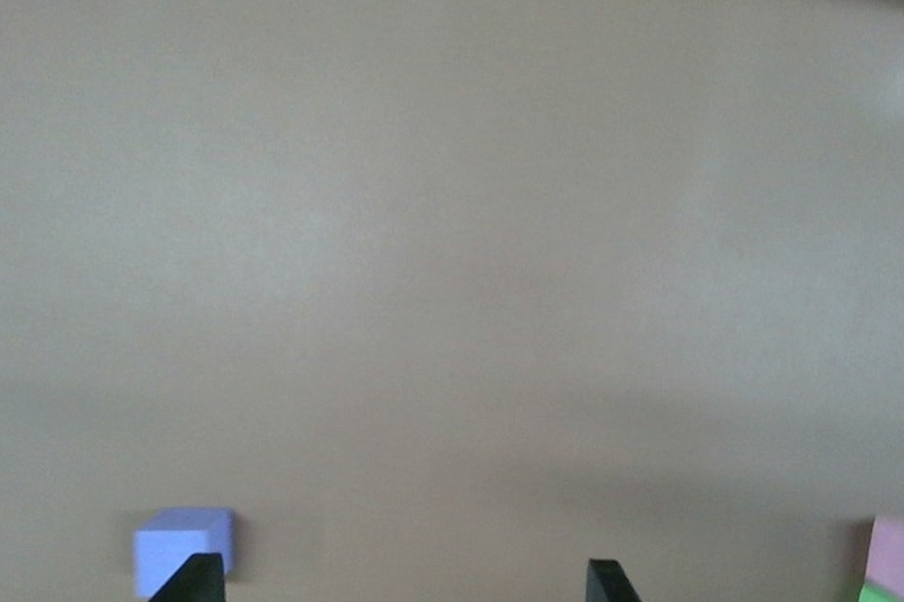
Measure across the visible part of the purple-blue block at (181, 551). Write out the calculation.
Physical size ≈ 8.0 cm
Edges: (135, 553), (231, 549)
Size in the image = √((231 - 135)² + (553 - 549)²) = 96 px
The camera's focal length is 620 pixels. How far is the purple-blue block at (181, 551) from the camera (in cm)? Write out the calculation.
Distance from the camera = focal length × physical size / size in the image = 620 × 8.0 / 96 = 51.7 cm
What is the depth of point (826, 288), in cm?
56.1
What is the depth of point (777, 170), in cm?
55.2
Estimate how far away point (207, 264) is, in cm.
55.8
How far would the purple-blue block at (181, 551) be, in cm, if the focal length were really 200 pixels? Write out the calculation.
Distance from the camera = focal length × physical size / size in the image = 200 × 8.0 / 96 = 16.7 cm
